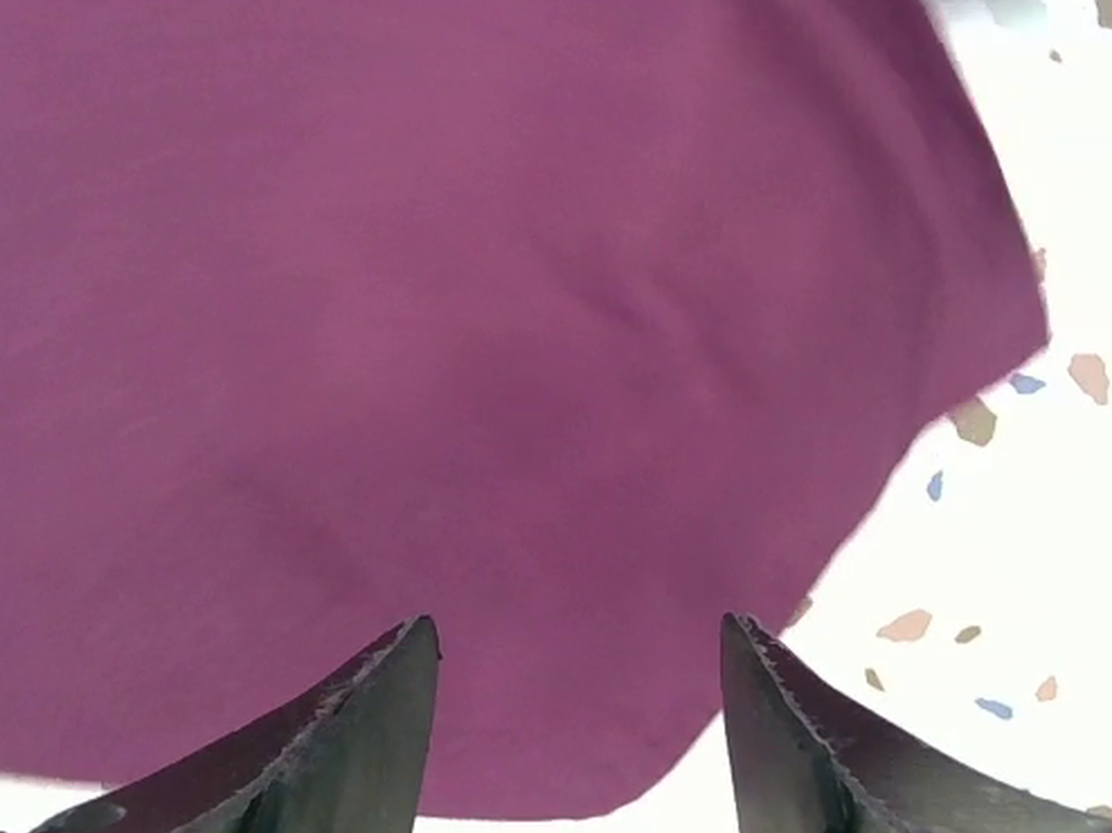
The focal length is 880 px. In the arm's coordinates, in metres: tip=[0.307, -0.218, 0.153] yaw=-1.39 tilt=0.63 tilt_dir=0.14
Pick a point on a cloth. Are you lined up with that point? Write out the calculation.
Cloth: pixel (516, 289)
Going straight down, the gripper lands at: (584, 493)
Offset right in the picture ≈ -0.017 m
Offset up in the picture ≈ 0.056 m
Picture right, in the arm's axes = (cos(yaw), sin(yaw)) = (cos(-1.39), sin(-1.39)) = (0.180, -0.984)
Picture up, in the arm's axes = (-sin(yaw), cos(yaw)) = (0.984, 0.180)
Move = offset right × picture right + offset up × picture up = -0.017 × (0.180, -0.984) + 0.056 × (0.984, 0.180) = (0.052, 0.027) m
New position = tip + move = (0.307, -0.218) + (0.052, 0.027) = (0.359, -0.191) m
Length of the move = √(0.052² + 0.027²) = 0.059 m
Lined up (within 0.02 m)? 0.059 ≥ 0.02, so no
